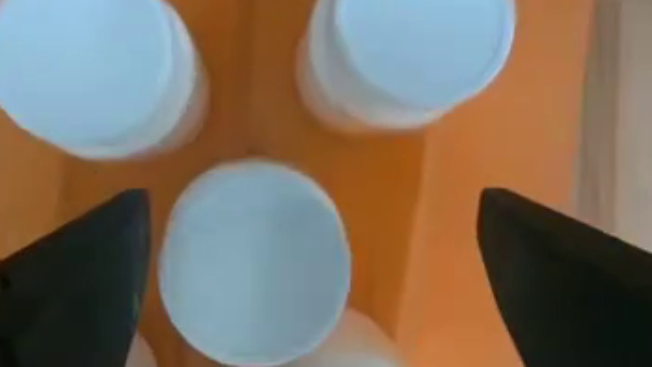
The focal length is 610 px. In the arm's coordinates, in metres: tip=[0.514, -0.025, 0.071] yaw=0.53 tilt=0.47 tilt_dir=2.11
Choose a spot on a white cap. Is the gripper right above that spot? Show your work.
White cap: at (258, 250)
Going straight down, the gripper lands at: (330, 221)
Gap right in the picture ≈ -0.013 m
Gap up in the picture ≈ -0.005 m
Picture right, in the arm's axes = (cos(yaw), sin(yaw)) = (cos(0.53), sin(0.53)) = (0.863, 0.506)
Picture up, in the arm's axes = (-sin(yaw), cos(yaw)) = (-0.506, 0.863)
Move = gap right * picture right + gap up * picture up = -0.013 * (0.863, 0.506) + (-0.005) * (-0.506, 0.863) = (-0.009, -0.011) m
Target = tip + move = (0.514, -0.025) + (-0.009, -0.011) = (0.505, -0.036) m
Length of the move = sqrt((-0.009)^2 + (-0.011)^2) = 0.014 m
Lined up (within 0.02 m)? 0.014 < 0.02, so yes
